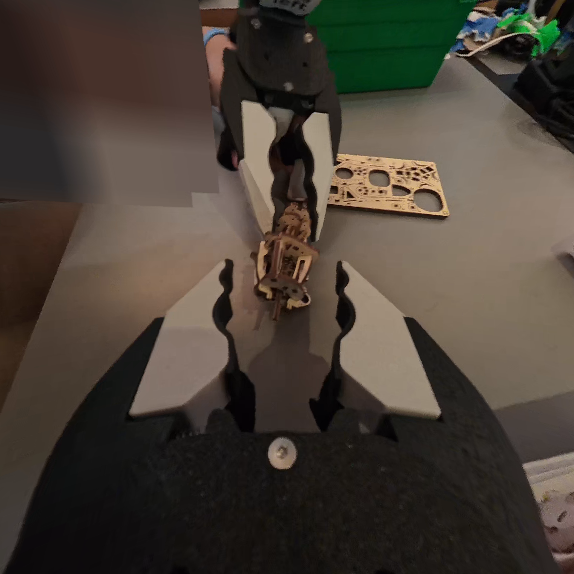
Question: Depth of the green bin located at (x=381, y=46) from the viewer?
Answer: ~32.3 centimetres

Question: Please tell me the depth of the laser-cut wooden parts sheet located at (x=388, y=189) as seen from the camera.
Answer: ~26.2 centimetres

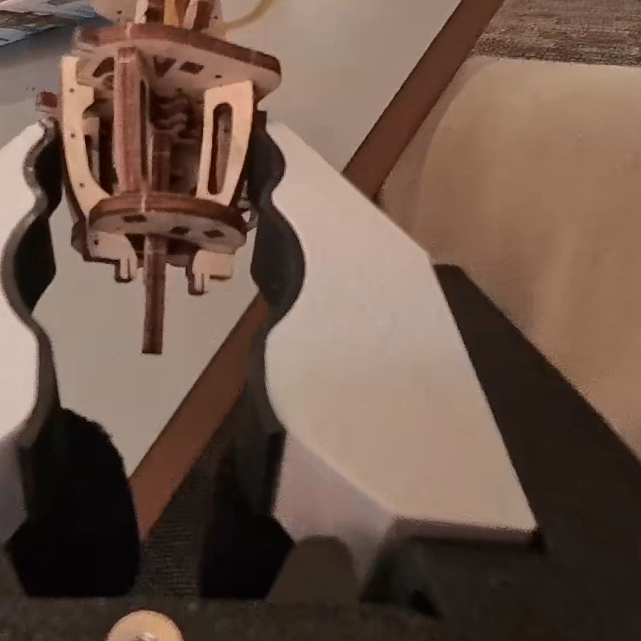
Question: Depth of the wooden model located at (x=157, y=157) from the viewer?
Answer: ~11.8 centimetres

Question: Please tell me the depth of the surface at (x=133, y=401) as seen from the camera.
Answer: ~27.3 centimetres

